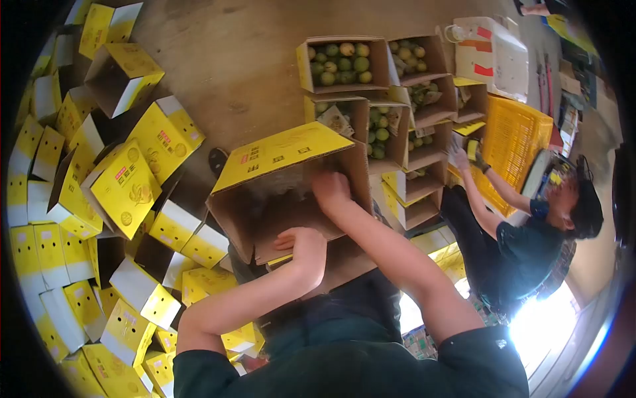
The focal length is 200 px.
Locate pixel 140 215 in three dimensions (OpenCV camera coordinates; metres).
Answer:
(-0.717, 0.080, 0.577)

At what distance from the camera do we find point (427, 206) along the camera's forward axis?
1.118 meters

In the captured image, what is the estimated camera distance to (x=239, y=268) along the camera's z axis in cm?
52.0

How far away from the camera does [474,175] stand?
0.974m

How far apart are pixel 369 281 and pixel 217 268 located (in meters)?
0.812

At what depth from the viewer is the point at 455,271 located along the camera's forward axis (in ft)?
4.616

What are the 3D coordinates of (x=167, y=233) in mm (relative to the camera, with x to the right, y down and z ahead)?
(-673, 168, 703)

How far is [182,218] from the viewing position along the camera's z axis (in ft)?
2.276

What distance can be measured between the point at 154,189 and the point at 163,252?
1.253ft

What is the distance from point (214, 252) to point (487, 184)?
1528 millimetres

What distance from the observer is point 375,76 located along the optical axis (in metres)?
0.655

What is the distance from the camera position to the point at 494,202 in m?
0.845

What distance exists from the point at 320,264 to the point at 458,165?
0.814m

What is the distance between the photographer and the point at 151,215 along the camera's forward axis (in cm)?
72.2

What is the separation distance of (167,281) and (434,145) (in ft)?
4.693

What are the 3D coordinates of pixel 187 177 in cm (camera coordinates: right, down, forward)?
(-59.6, -8.0, 77.5)

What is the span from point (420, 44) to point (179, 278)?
1.567 m

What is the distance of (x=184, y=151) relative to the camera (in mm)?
631
